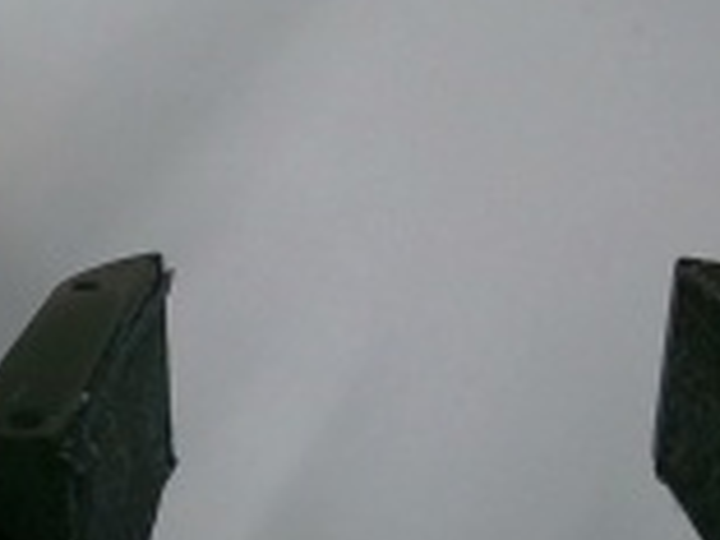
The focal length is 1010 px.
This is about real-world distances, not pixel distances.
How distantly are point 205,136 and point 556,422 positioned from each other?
0.096 m

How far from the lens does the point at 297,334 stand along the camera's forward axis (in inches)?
7.93

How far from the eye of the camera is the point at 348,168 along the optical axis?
22.2 centimetres

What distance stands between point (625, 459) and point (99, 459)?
15.2cm

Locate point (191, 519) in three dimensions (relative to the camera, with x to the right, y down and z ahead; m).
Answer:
(-0.031, 0.045, 0.179)

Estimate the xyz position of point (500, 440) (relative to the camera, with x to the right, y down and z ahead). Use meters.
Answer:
(0.028, 0.035, 0.202)

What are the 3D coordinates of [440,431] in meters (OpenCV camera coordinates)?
(0.016, 0.032, 0.200)

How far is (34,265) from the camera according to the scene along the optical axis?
0.194 metres

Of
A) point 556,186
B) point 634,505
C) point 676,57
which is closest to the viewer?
point 634,505

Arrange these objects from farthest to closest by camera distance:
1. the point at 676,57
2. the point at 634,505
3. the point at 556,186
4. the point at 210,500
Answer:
1. the point at 676,57
2. the point at 556,186
3. the point at 634,505
4. the point at 210,500

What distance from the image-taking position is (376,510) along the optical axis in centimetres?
18.9

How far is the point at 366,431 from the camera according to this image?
0.643 ft

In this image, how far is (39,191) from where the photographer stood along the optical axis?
0.660 feet

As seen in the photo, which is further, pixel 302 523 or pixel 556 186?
pixel 556 186

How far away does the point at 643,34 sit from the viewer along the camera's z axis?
0.262m

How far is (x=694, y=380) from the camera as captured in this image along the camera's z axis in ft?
0.329

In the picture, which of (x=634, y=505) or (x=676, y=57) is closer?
(x=634, y=505)

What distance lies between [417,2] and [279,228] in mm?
75

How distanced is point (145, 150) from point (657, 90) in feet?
0.421

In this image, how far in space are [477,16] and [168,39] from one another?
0.253ft

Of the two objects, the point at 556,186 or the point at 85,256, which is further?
the point at 556,186

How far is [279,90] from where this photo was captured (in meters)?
0.227

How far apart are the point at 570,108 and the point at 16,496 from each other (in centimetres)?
19.8
